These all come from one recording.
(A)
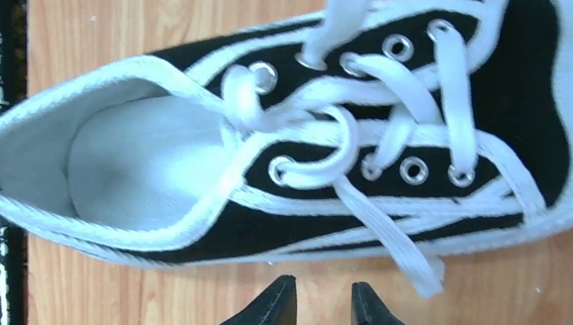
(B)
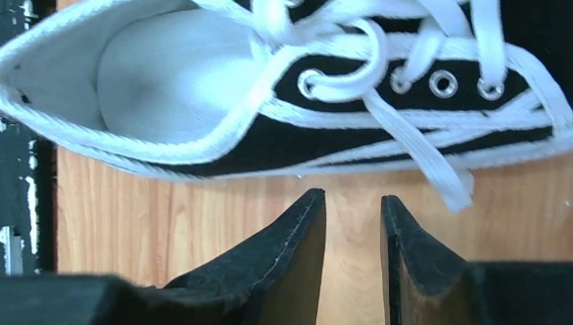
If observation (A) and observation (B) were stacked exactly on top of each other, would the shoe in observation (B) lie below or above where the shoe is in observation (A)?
Above
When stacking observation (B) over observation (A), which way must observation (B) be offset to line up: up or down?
Down
